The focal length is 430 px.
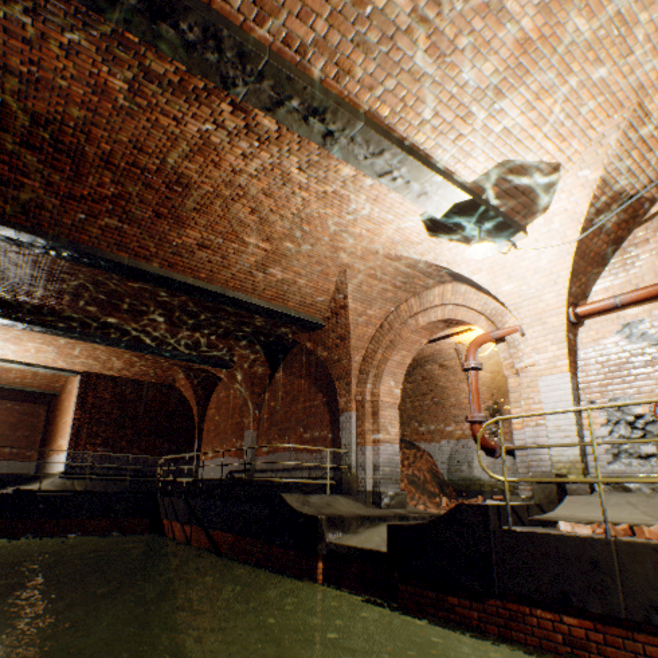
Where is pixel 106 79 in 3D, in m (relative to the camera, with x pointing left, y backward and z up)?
(2.48, -4.87, 2.73)

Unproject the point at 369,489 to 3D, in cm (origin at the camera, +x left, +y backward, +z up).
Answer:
(-92, -973, -376)

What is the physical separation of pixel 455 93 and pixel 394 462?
762 centimetres

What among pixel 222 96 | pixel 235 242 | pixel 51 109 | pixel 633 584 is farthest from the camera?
pixel 235 242

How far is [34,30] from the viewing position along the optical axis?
4.32m

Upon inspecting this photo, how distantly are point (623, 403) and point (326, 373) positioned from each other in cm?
818

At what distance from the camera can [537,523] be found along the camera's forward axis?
549 centimetres

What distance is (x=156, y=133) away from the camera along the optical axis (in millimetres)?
5685

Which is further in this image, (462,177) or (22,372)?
(22,372)

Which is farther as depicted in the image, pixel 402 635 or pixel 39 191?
pixel 39 191

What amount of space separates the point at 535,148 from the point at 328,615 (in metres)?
7.76

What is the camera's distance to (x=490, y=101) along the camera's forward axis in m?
5.22

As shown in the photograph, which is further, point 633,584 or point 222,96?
point 222,96

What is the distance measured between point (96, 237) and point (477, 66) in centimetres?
628

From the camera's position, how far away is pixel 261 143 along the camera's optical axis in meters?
5.65

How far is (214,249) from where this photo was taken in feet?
26.6

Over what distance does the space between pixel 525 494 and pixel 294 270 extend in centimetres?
590

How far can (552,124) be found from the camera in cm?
560

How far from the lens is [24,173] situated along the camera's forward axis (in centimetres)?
623

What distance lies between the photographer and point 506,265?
298 inches

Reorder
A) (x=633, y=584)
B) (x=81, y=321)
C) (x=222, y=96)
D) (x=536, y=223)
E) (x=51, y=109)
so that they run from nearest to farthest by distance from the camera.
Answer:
(x=633, y=584) → (x=222, y=96) → (x=51, y=109) → (x=536, y=223) → (x=81, y=321)

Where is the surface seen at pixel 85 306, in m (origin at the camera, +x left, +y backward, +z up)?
(6.29, -10.73, 0.52)

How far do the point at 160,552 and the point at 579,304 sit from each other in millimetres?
13275
